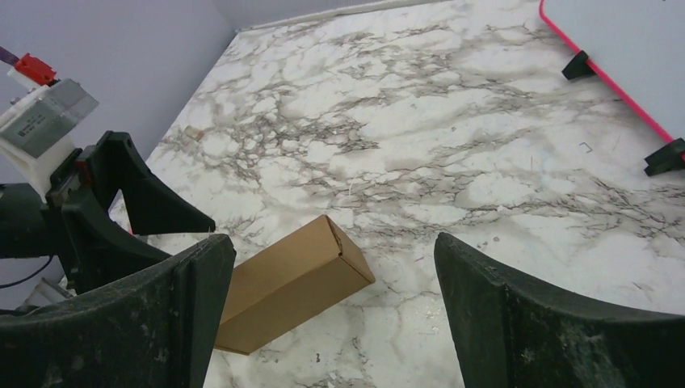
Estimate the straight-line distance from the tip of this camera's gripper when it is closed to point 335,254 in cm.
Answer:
18.7

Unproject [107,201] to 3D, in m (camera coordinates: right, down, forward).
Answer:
(-0.195, 0.004, 0.286)

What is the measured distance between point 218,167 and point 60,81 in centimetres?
41.9

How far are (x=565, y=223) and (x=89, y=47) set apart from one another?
0.88 meters

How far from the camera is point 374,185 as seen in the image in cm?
47.2

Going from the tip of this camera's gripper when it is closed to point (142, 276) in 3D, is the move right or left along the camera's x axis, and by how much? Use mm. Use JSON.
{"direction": "left", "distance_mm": 51}

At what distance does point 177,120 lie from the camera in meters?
0.80

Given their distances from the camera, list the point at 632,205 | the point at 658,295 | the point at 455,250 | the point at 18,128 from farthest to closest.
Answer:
the point at 632,205
the point at 658,295
the point at 18,128
the point at 455,250

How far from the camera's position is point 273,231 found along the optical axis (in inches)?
19.86

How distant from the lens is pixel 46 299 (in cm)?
65.8

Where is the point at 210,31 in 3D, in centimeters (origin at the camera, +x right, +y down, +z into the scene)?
(-35.3, -43.2, 91.6)

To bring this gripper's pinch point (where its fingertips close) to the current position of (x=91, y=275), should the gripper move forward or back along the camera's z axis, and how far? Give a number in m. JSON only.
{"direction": "forward", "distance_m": 0.096}

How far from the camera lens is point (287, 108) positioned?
64.6 centimetres

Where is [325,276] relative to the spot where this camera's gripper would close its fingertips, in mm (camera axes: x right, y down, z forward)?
(-13, 61, 200)

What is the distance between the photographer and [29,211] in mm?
243

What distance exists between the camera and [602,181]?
1.159 feet

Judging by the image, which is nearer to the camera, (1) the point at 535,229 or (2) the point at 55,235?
(2) the point at 55,235

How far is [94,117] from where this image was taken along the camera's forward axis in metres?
0.72

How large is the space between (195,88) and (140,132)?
18.5 cm

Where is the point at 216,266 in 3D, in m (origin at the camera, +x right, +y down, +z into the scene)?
(-0.048, 0.026, 0.130)

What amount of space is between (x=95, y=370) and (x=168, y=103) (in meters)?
0.91

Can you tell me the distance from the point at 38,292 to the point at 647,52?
1017mm

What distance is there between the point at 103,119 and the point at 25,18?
200 millimetres

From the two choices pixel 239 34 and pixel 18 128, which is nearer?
pixel 18 128

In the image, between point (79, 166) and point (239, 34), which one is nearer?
point (79, 166)

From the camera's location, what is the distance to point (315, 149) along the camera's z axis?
557 mm

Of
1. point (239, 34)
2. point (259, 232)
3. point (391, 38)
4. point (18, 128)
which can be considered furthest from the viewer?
point (239, 34)
